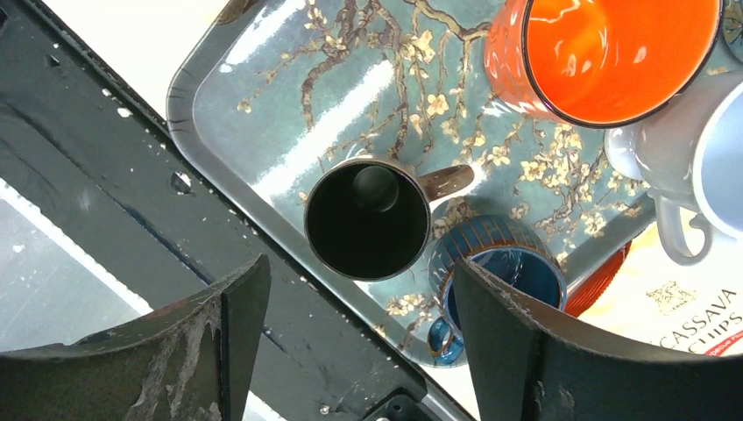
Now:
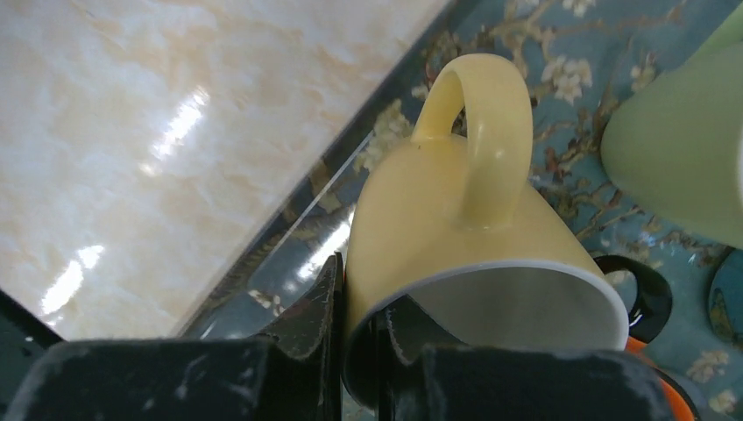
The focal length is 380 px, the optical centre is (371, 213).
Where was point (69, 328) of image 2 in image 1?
[98, 36]
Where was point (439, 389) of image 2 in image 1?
on the gripper
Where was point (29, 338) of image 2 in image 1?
[56, 46]
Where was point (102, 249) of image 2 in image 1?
out of view
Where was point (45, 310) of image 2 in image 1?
[74, 14]
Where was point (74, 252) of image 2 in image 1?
out of view
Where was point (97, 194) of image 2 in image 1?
out of view
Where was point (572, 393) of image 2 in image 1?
on the gripper
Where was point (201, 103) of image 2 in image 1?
out of view
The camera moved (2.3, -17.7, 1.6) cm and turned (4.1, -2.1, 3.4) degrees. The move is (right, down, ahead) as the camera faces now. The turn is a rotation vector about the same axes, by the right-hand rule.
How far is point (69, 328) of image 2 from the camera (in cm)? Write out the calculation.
Match in image 1: (98, 36)
Lens distortion: small
With the camera's turn undone = (98, 36) rotated by (-4.1, 2.1, -3.4) degrees = (117, 87)
Shift in y = 87 - 328 = -241 px
Pixels from centre = 87 - 213 = -126 px
Depth = (focal length * move down - pixels from centre * move ahead) / shift = (380 * (-17.7) - (-126) * 1.6) / (-241) = (-6726 - (-201.6)) / (-241) = -6524.4 / (-241) = 27.1 cm
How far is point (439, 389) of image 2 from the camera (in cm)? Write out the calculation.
Match in image 1: it moves with the camera, so can't triangulate
Estimated depth ≈ 3.1 cm
